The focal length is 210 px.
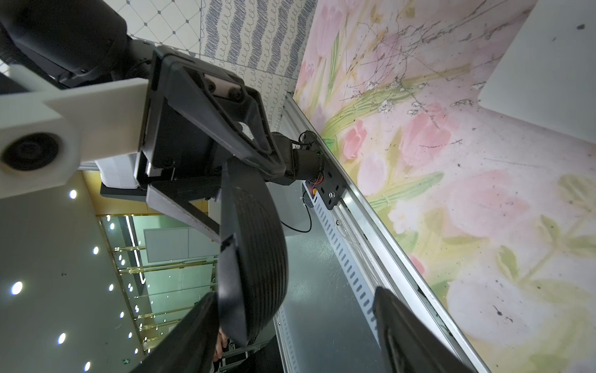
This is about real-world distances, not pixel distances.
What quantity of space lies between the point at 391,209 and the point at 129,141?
305mm

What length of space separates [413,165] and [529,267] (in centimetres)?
13.6

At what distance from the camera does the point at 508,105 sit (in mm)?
181

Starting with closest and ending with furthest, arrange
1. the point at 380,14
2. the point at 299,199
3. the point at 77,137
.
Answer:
the point at 77,137 → the point at 380,14 → the point at 299,199

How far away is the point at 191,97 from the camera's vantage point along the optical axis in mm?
120

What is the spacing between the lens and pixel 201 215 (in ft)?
0.491

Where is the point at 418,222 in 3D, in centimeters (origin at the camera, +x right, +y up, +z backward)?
(15.6, -4.7, -26.4)

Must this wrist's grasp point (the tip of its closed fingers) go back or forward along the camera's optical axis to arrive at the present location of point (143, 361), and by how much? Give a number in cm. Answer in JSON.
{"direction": "back", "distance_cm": 3.6}

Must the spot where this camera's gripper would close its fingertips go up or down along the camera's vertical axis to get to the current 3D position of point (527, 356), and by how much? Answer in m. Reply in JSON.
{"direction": "down", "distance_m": 0.085}

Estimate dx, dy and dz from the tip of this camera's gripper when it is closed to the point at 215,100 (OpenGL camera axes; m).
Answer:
(-0.048, 0.096, -0.028)

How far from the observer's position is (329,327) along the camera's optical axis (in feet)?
1.386

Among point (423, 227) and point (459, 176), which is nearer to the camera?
point (459, 176)

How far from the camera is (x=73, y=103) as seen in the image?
0.105 m

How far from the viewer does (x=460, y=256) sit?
22.0 cm

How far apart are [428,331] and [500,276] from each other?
0.194 m

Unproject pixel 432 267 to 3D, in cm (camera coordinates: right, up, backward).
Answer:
(16.2, -9.4, -24.6)

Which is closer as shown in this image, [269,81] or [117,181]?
[117,181]

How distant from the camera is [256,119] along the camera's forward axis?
15.2 centimetres

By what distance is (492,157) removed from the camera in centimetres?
19.8

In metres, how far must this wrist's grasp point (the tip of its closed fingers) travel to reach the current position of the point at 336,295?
0.355

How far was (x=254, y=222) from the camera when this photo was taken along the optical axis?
3.56 inches

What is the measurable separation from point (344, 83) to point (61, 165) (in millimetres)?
407

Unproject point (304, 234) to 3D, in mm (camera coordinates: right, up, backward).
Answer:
(24, -126, -536)

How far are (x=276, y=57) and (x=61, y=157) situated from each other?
0.596m

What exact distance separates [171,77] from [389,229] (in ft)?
0.988

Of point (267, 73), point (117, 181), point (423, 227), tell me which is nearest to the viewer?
point (423, 227)

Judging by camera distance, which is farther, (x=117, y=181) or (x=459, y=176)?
(x=117, y=181)
